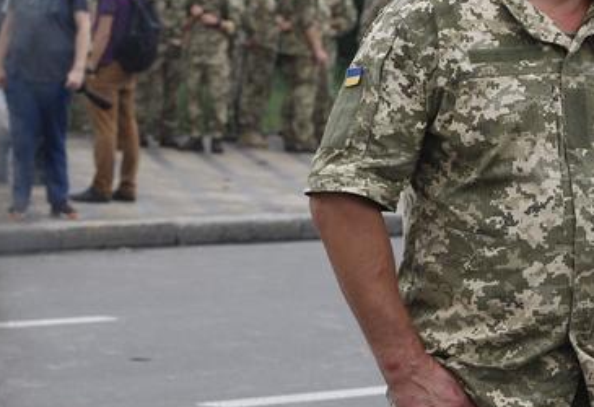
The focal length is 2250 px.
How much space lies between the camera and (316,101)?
1943 cm

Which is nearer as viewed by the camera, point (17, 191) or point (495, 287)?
point (495, 287)

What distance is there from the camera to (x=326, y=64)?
63.1 ft

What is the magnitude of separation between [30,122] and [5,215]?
140cm

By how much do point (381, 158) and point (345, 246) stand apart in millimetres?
149

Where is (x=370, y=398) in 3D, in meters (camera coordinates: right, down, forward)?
(0.27, 0.73, 8.44)

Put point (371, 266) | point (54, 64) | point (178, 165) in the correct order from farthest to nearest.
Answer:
1. point (178, 165)
2. point (54, 64)
3. point (371, 266)

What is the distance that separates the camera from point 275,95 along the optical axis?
25560 millimetres

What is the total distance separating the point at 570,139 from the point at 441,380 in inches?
17.3

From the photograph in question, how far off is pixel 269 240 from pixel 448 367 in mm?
10900

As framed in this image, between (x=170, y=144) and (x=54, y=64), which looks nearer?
(x=54, y=64)

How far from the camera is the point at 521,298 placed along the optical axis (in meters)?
3.58

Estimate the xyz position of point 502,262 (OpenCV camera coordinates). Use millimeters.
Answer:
(324, 94, 3572)

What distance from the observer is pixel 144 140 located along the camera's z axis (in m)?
19.2

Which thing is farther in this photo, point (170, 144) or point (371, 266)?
point (170, 144)

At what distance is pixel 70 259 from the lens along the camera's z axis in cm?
1300

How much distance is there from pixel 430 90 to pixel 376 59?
98 millimetres

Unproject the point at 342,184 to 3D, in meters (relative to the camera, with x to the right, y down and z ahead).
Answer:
(0.07, -0.03, 3.51)

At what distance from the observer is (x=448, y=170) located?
3.61 metres

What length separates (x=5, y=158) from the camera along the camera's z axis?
1383cm

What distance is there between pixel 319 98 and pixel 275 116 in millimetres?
3611

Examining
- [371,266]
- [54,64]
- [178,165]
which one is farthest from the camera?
[178,165]

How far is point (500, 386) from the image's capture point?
11.7 feet
